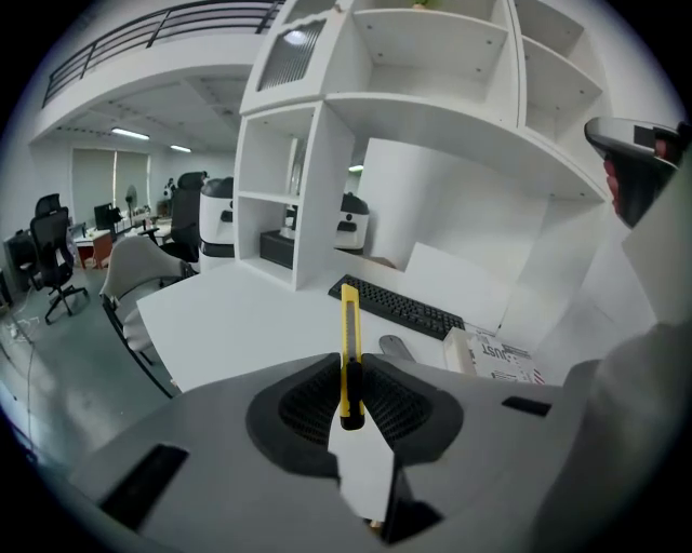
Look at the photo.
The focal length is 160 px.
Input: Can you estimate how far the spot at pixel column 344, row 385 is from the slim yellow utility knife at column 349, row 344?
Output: 3.0 cm
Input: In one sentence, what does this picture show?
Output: It shows a wide-angle view of a gripper holding a yellow cutter over a white desk in an office.
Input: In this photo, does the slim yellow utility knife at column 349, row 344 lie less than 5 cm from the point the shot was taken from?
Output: no
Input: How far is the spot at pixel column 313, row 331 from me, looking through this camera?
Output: 35.4 cm
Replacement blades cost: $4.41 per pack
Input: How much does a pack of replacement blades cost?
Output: A pack of replacement blades costs $4.41.
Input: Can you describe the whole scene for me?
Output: A gripper holds a yellow and black utility knife above a white desk with built-in shelves. A black keyboard, a grey mouse and a white box with printing on it sit on the desk. Behind it to the left is an office area with chairs, more desks and an upper railing.
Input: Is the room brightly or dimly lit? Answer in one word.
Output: Brightly
